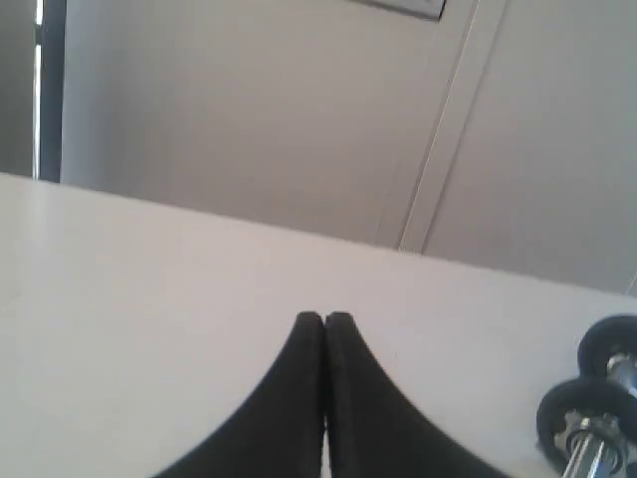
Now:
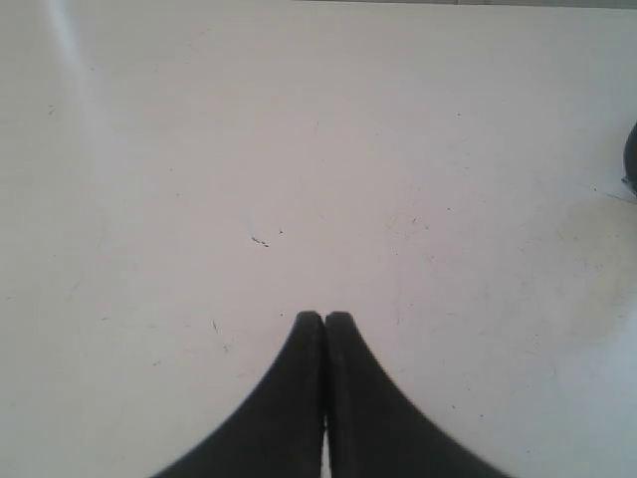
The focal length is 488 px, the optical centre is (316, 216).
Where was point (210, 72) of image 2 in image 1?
[176, 281]
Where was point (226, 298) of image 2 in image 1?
out of view
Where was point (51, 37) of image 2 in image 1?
[34, 223]
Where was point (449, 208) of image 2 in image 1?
hidden
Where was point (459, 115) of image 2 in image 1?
[394, 361]
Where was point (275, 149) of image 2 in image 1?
[222, 372]
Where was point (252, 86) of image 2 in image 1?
[212, 301]
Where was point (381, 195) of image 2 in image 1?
hidden
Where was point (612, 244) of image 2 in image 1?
out of view
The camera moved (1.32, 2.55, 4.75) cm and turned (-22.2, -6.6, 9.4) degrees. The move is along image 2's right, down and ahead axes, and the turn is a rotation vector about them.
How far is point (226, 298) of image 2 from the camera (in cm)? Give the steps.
In image 1: out of view, so can't triangulate
Depth by eye ≈ 28.3 cm
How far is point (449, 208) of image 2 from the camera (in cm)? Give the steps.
In image 1: hidden, so can't triangulate
Depth by eye ≈ 34.8 cm
